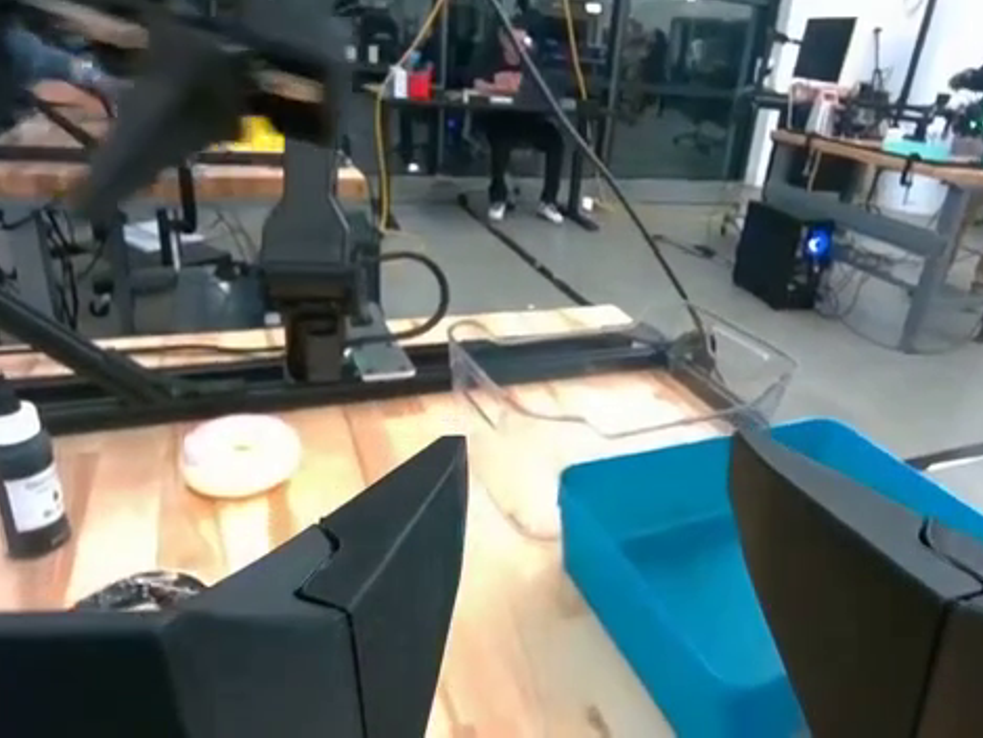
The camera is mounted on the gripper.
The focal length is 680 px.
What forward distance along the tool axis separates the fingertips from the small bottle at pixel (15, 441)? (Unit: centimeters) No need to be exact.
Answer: 25
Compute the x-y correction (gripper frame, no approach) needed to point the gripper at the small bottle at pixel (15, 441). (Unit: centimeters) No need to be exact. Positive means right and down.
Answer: -32, 13
